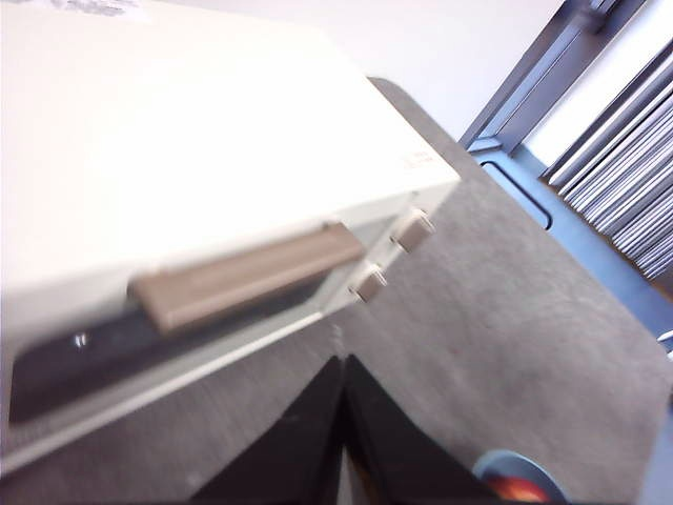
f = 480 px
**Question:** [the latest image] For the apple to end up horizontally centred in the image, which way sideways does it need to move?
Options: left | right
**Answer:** left

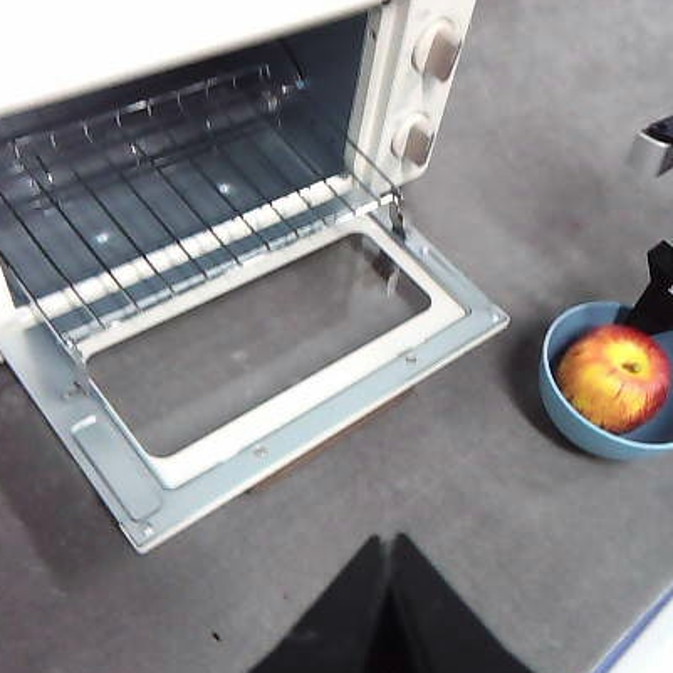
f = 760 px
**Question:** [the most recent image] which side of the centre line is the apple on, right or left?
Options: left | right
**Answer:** right

